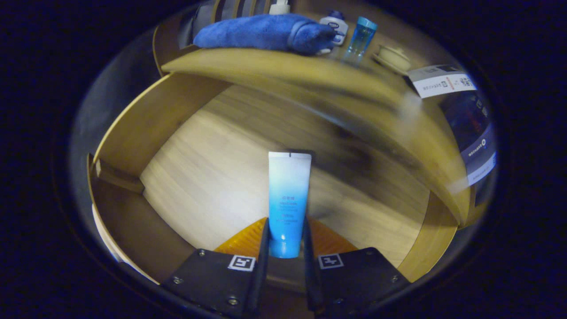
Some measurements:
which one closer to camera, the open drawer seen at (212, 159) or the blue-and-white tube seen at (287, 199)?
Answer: the blue-and-white tube
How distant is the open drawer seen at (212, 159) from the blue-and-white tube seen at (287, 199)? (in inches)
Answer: 4.3 in
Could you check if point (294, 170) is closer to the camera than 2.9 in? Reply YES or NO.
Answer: NO
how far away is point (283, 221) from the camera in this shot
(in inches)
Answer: 4.7 in
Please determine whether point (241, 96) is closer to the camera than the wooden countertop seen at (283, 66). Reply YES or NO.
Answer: NO
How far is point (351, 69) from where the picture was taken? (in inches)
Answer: 4.2 in
